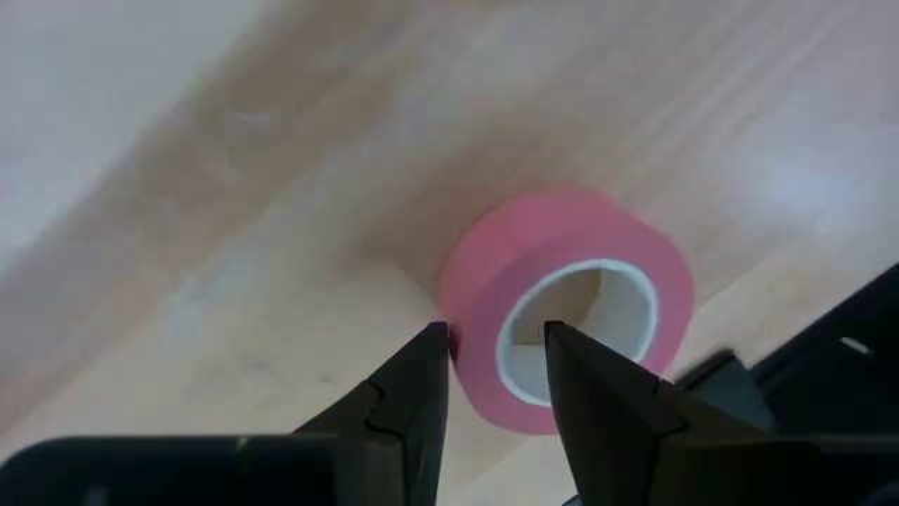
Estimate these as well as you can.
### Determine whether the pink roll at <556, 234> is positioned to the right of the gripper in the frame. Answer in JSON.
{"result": true}

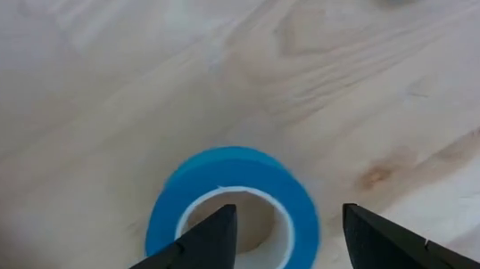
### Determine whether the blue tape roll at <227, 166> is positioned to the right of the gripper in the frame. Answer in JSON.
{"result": false}

